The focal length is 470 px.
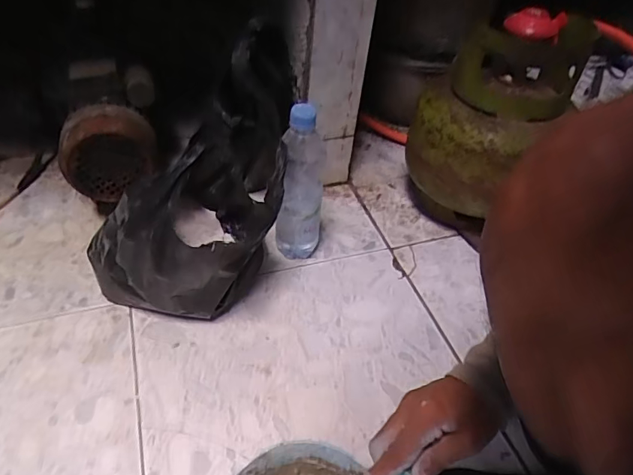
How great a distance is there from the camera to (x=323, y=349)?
1.993 feet

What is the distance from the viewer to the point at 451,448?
37.4 cm

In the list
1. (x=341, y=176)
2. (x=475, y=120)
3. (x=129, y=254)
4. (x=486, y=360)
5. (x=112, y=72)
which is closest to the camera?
(x=486, y=360)

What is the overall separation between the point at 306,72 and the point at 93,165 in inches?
13.86

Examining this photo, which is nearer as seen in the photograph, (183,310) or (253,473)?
(253,473)

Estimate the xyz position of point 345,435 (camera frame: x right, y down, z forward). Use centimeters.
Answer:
(3.3, 22.7, 53.5)

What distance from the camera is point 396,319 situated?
25.87 inches

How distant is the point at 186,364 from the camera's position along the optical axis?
58.8 cm

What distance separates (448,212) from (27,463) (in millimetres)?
648

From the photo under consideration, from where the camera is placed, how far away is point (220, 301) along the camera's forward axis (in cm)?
60.0

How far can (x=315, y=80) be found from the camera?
2.247 feet

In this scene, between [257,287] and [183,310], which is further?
[257,287]

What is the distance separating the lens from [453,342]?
2.064 feet

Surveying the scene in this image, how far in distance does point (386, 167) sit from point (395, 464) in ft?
2.100

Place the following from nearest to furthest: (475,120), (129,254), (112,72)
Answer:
(129,254) → (475,120) → (112,72)

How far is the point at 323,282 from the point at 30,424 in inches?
15.91

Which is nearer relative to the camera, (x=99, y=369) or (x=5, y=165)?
(x=99, y=369)

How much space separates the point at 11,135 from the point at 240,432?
2.326 ft

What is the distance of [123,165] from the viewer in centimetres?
68.4

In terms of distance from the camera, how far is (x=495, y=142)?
0.641 meters

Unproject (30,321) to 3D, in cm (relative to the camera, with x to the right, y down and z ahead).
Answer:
(-38.1, 11.2, 61.3)

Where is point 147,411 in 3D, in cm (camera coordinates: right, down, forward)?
(-19.9, 20.4, 54.1)
